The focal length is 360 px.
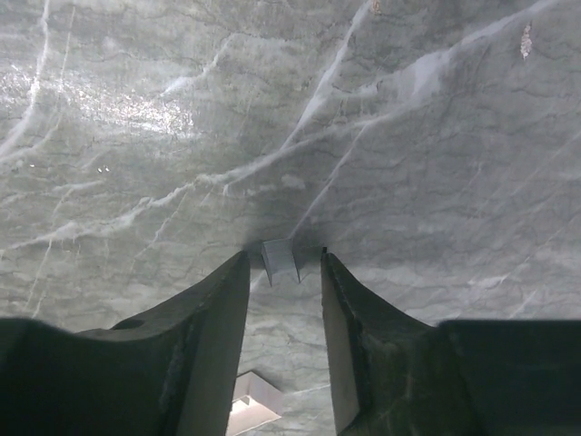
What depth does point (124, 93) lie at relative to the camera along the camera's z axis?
0.110m

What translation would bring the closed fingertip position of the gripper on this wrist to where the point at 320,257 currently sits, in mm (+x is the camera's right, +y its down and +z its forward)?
(15, -1, 2)

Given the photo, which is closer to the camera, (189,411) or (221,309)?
(189,411)

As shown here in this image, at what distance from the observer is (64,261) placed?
0.148 meters

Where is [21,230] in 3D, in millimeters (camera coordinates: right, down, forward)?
(-108, 6, 138)

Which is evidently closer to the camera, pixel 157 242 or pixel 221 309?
pixel 221 309

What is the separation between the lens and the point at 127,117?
0.376ft

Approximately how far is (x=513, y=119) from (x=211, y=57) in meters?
0.101

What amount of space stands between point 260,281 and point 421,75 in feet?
0.337

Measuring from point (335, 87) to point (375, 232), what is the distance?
2.40 inches

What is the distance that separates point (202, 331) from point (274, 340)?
0.111 m

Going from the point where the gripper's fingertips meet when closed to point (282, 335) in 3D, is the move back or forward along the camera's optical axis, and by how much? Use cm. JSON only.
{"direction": "forward", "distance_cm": 3.1}

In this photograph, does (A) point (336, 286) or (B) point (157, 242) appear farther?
(B) point (157, 242)

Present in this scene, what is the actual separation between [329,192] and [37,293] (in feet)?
0.451

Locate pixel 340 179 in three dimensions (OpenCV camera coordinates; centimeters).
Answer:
(1.6, -1.3, 13.0)

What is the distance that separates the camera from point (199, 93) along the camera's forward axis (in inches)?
4.38

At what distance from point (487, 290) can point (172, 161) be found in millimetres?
150

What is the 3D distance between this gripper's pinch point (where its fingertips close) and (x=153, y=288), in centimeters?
6.1

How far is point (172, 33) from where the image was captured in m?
0.101

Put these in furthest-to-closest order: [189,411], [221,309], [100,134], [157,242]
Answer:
1. [157,242]
2. [100,134]
3. [221,309]
4. [189,411]

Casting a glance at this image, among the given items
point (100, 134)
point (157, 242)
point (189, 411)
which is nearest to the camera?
point (189, 411)

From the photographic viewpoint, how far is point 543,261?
0.158 metres

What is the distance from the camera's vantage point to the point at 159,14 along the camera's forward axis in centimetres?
9.8

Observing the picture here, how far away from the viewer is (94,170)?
0.409ft

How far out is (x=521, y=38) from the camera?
10.5 centimetres

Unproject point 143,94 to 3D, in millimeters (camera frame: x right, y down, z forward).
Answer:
(-48, -38, 111)

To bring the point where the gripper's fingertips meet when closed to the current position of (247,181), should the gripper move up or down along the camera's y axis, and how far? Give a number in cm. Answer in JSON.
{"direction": "up", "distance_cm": 3.1}
